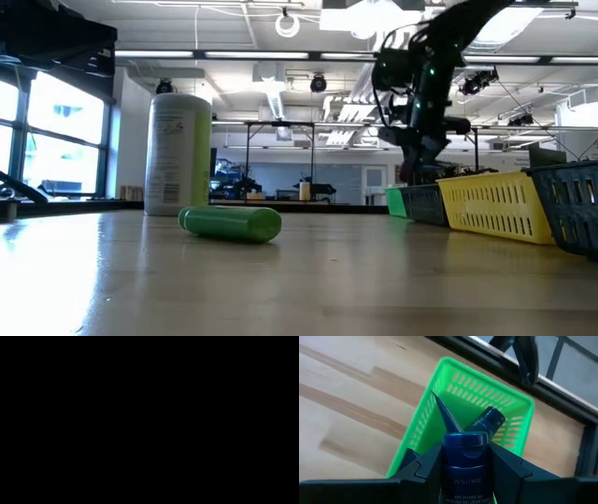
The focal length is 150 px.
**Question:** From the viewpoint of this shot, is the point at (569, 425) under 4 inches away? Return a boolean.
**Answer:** False

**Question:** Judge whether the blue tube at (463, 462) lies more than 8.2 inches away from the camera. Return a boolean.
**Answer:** False

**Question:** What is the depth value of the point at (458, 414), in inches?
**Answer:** 7.8 inches.

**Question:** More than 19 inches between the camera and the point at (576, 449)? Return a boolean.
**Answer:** False

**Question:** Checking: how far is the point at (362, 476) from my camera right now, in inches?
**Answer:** 6.6 inches.

